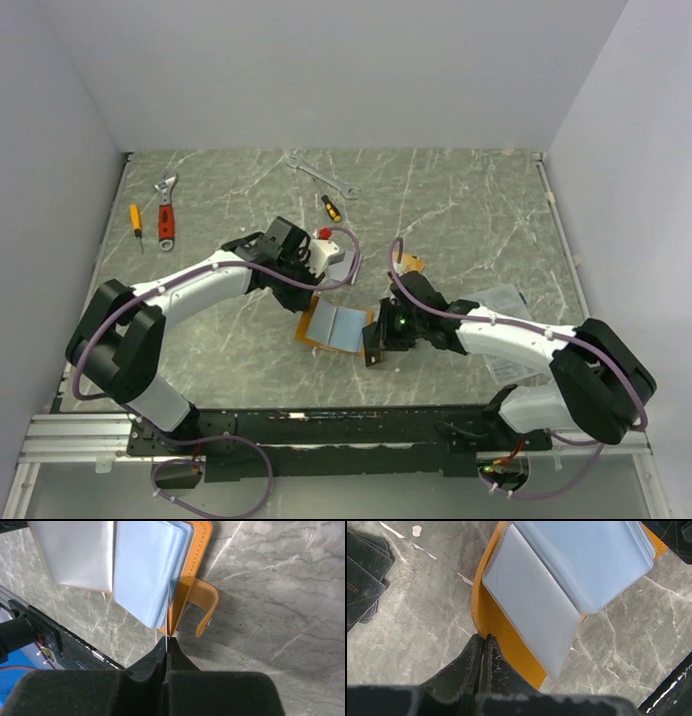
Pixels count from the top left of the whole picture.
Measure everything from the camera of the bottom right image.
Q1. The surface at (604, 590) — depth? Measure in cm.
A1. about 19.7 cm

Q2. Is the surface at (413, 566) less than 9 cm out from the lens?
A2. no

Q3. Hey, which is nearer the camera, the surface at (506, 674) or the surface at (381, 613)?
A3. the surface at (506, 674)

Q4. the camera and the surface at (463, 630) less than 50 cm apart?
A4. yes

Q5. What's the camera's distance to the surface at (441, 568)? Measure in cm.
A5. about 17.8 cm

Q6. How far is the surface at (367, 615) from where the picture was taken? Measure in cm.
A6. about 17.7 cm

